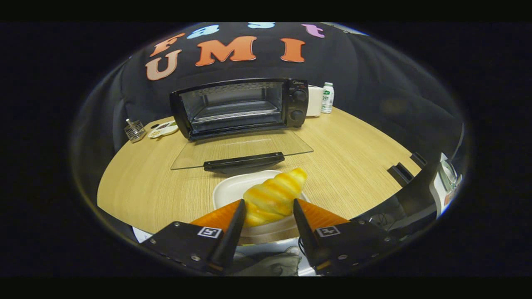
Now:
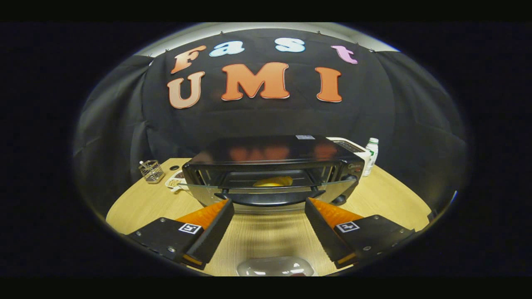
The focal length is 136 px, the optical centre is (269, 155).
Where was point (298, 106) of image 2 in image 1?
[264, 65]
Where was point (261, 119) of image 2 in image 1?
[230, 78]
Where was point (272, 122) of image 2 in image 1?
[240, 80]
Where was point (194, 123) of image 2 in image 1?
[169, 89]
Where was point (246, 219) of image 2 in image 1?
[220, 144]
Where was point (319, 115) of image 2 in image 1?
[283, 73]
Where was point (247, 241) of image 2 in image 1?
[221, 156]
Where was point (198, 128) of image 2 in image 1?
[174, 93]
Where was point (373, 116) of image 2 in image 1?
[337, 76]
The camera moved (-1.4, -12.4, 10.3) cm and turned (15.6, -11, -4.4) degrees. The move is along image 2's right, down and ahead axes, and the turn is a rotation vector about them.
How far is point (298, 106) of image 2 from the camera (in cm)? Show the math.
In image 1: (264, 65)
Lens distortion: too large to triangulate
Depth by eye: about 75.8 cm
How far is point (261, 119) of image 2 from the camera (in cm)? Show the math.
In image 1: (230, 78)
Lens distortion: too large to triangulate
Depth by eye: about 80.0 cm
